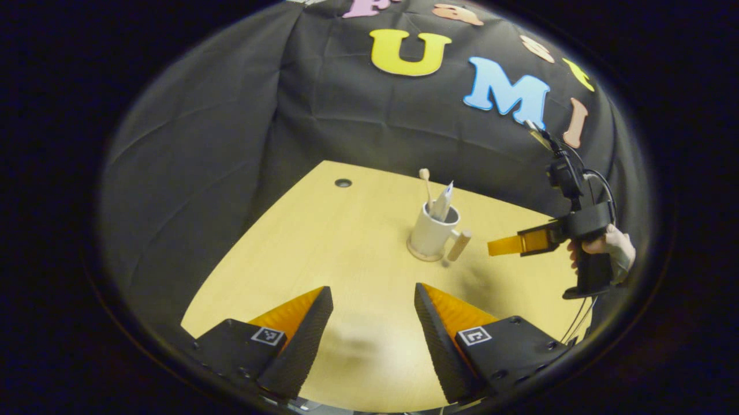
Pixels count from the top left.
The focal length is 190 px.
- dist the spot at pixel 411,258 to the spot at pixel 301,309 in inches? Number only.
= 14
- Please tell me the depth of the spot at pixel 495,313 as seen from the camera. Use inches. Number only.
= 11
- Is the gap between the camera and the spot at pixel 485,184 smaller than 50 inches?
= yes
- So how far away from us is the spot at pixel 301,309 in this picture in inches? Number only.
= 4
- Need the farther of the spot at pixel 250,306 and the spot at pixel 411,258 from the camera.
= spot at pixel 411,258
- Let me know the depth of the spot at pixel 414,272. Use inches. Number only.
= 15
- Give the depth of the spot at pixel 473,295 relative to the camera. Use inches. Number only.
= 12
